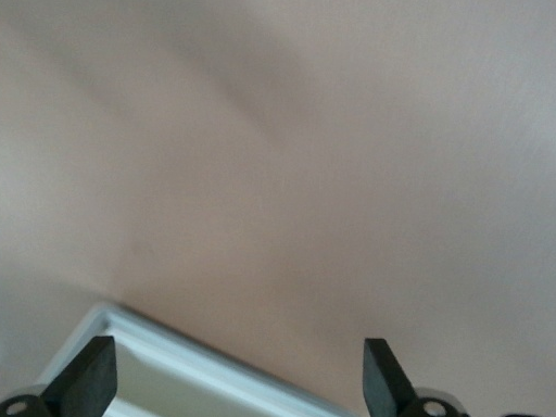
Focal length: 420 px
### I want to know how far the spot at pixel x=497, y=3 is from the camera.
9.2 inches

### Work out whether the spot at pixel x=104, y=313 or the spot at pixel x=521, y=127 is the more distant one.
The spot at pixel x=104, y=313

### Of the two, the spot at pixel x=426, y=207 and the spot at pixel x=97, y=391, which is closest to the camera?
The spot at pixel x=97, y=391

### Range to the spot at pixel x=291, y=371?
16.0 inches

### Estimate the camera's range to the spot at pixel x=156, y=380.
15.6 inches

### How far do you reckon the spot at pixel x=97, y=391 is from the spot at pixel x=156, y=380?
11.3 inches

